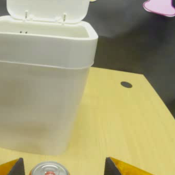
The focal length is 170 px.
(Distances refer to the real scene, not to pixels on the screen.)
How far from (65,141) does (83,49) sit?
22.1cm

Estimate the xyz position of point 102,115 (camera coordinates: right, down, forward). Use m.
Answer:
(0.049, 0.100, 0.517)

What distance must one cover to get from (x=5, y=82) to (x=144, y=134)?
1.378 ft

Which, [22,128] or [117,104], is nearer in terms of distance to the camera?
[22,128]

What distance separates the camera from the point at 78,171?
1.056 feet

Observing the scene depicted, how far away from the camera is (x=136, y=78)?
828 millimetres

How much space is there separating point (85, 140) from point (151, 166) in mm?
196

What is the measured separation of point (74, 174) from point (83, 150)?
7.9 cm

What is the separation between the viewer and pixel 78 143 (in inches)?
15.68

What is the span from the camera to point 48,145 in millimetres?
321

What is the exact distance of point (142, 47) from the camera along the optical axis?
30.30 inches

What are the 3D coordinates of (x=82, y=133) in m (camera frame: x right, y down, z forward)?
(-0.010, 0.142, 0.432)

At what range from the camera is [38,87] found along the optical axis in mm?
234

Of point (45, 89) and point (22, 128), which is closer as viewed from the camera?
point (45, 89)

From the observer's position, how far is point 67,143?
339mm

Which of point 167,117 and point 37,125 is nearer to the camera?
point 37,125

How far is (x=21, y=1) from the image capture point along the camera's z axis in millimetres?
307
